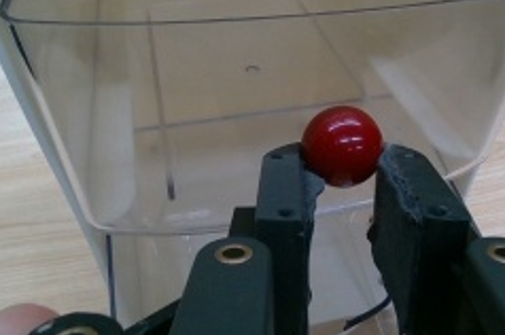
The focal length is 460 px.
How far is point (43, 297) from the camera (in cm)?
22.1
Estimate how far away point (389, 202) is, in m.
0.093
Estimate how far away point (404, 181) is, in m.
0.092
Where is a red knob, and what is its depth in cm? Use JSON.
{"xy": [344, 145], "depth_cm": 10.3}
